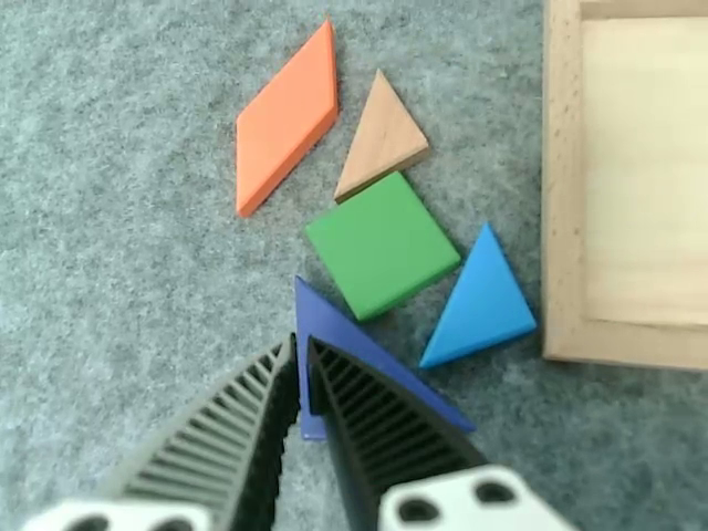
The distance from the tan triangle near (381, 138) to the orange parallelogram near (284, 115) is 3.5 cm.
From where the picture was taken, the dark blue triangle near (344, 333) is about 13.7 cm away.
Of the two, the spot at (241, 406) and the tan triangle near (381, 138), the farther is the tan triangle near (381, 138).
